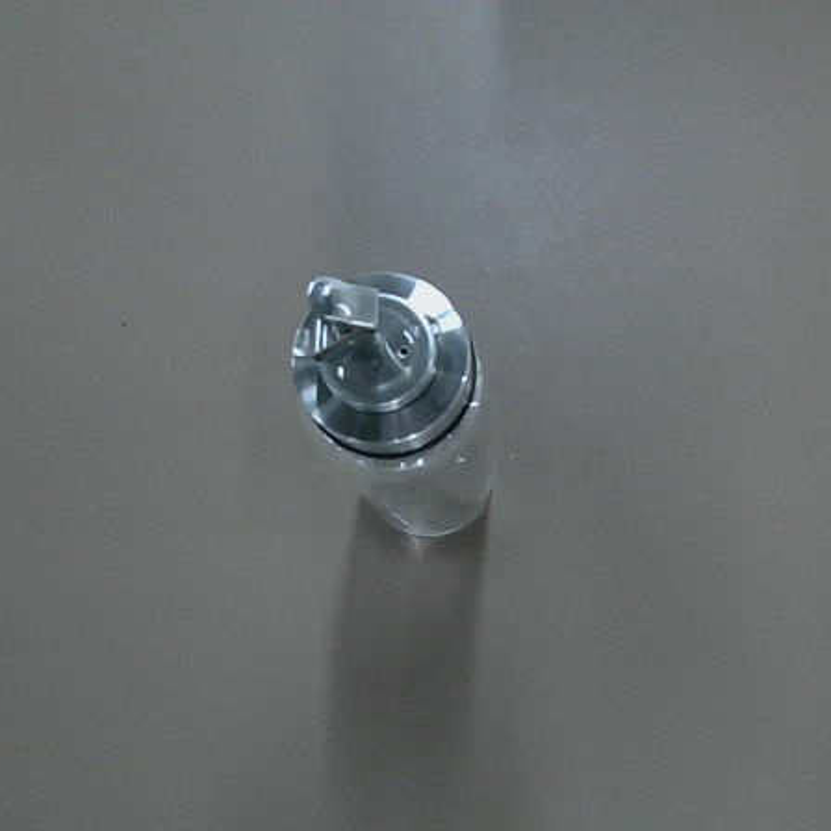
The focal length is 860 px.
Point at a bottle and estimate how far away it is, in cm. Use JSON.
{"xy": [384, 360], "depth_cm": 23.1}
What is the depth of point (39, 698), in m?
0.391
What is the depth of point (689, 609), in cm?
37.7
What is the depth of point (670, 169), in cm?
42.2
